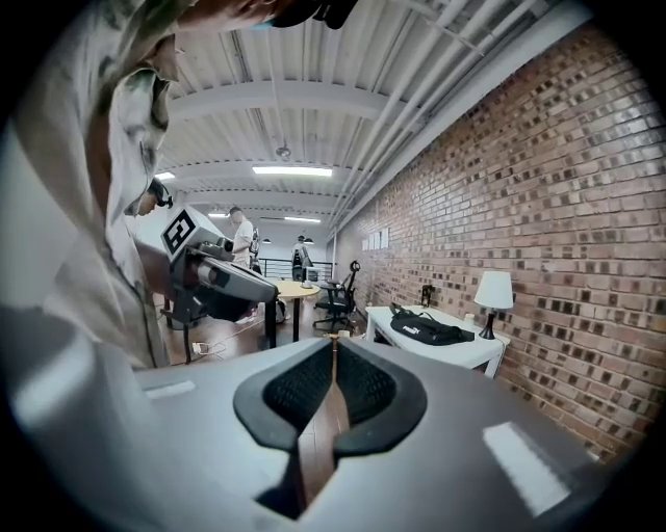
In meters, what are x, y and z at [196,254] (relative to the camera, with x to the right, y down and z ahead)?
(-0.175, -0.009, 0.159)

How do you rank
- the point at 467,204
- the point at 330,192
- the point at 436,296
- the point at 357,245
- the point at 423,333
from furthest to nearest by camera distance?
the point at 330,192, the point at 357,245, the point at 436,296, the point at 467,204, the point at 423,333

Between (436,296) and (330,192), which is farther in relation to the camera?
(330,192)

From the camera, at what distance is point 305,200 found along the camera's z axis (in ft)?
14.602

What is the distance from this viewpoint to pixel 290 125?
5.987ft

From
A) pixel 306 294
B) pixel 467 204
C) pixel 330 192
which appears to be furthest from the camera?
pixel 330 192

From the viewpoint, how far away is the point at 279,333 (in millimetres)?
2066

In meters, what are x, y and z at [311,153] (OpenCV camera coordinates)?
(-0.435, -1.968, 2.506)

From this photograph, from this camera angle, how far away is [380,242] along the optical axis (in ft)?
8.120

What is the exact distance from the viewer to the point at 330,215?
5.041 meters

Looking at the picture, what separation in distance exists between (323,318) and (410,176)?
2616 mm

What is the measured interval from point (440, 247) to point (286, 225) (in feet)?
15.686

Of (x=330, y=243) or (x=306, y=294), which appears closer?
(x=306, y=294)

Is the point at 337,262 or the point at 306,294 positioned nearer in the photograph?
the point at 306,294

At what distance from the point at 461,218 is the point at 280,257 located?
187.90 inches

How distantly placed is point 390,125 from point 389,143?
0.813 feet

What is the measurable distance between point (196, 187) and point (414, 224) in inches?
226.24

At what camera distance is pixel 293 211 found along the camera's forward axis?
4945mm

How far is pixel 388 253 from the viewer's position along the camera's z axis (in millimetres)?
2173

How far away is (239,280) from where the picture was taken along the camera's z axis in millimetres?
171

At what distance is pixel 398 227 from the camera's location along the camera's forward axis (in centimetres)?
193.9

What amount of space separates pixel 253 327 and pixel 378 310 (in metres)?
1.917

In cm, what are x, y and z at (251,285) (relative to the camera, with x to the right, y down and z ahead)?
(-10.3, 2.9, 17.6)
